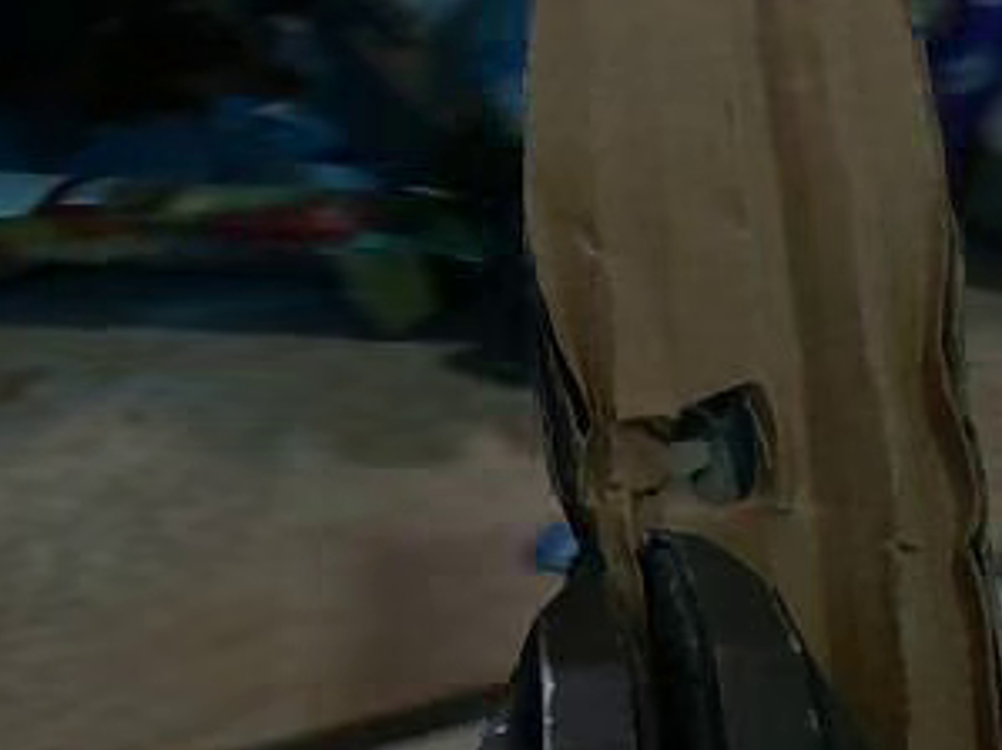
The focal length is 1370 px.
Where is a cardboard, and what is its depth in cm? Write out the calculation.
Position in the image: (742, 222)
Endpoints: (554, 453), (962, 397)
Apparent span = sqrt((962 - 554)**2 + (453 - 397)**2) = 412 px
Real span ~ 3.9 cm
Depth = focal length * real span / apparent span = 1370 * 3.9 / 412 = 13.0 cm
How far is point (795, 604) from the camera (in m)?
0.12
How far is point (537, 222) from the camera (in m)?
0.14
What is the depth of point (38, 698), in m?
0.22
